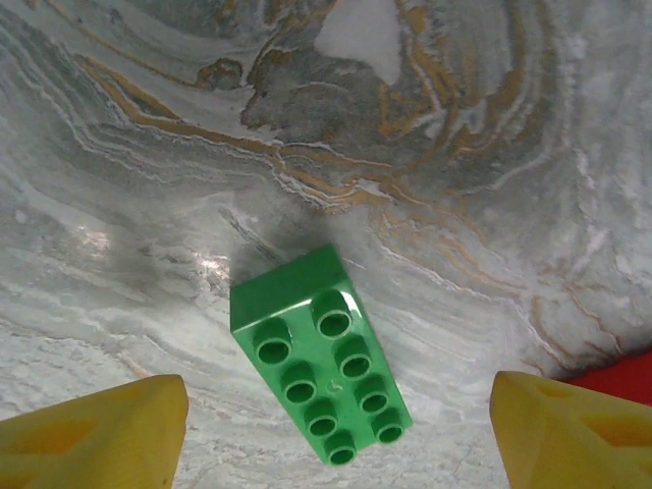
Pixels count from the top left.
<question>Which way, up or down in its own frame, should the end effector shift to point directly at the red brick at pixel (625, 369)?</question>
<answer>down</answer>
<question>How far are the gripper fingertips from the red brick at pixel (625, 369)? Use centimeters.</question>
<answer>13.5 centimeters</answer>
